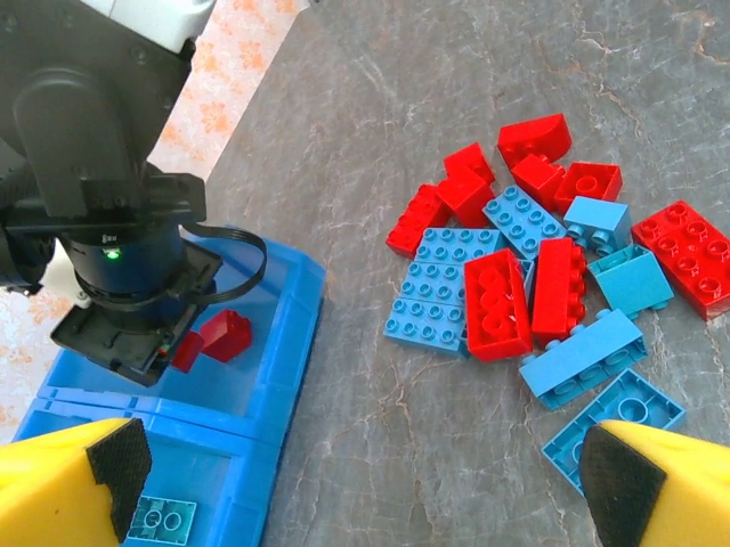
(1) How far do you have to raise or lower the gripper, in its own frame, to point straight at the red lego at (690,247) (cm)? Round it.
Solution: The TCP, moving up or down in the gripper's own frame to center on the red lego at (690,247), needs to go 2 centimeters down.
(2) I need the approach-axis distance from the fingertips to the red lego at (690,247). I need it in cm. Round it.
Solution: The gripper's remaining advance to be level with the red lego at (690,247) is 16 centimeters.
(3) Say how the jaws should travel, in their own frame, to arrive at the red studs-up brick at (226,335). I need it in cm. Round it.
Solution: Using the gripper's own axes, the move from the fingertips to the red studs-up brick at (226,335) is 13 centimeters left, 16 centimeters down and 29 centimeters forward.
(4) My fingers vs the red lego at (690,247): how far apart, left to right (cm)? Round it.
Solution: The left-right offset of the red lego at (690,247) with respect to the end effector is 18 centimeters right.
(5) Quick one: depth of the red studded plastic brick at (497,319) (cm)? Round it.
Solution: The distance between the camera and the red studded plastic brick at (497,319) comes out to 26 centimeters.
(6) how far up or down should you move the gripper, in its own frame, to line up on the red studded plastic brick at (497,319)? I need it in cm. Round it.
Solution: The up/down offset of the red studded plastic brick at (497,319) from the tool axis, in the gripper frame, is 7 centimeters down.
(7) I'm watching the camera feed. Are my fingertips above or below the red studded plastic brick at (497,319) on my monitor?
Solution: In the photo, the fingertips are below the red studded plastic brick at (497,319).
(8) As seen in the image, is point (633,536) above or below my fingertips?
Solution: In the image, point (633,536) is below the fingertips.
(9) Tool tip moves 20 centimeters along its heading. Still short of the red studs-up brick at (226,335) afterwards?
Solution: Yep
